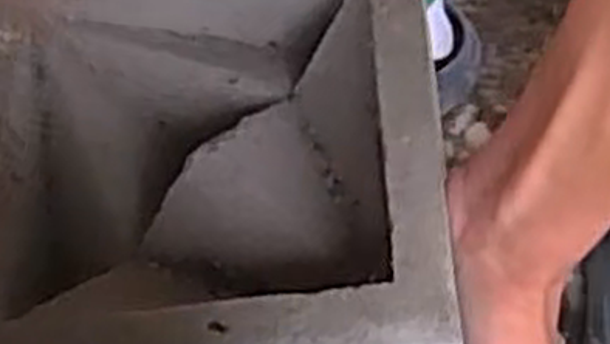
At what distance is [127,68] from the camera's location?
0.552m

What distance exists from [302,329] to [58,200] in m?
0.146

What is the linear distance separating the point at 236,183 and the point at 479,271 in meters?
0.113

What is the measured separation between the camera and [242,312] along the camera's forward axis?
0.458m

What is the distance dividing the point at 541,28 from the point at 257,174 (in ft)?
1.883

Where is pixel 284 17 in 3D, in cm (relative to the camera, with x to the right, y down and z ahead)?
(-1.0, -7.3, 57.1)

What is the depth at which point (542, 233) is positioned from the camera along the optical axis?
0.437 meters

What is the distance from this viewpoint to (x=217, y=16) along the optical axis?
22.02 inches

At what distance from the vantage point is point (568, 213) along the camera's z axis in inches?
16.84

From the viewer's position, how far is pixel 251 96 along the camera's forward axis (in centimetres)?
55.1

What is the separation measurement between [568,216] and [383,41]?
0.393 ft

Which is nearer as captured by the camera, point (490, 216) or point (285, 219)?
point (490, 216)

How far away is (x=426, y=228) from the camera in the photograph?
462 millimetres

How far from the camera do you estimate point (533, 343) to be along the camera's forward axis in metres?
0.452

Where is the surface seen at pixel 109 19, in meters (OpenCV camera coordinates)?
(-0.091, -0.071, 0.557)

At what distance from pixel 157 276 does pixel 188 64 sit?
10.1 cm

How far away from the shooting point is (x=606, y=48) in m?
0.382

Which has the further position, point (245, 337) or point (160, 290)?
point (160, 290)

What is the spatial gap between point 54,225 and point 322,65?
0.138m

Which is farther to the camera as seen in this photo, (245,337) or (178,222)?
(178,222)

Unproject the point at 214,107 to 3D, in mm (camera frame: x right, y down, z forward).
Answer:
(-41, -29, 551)
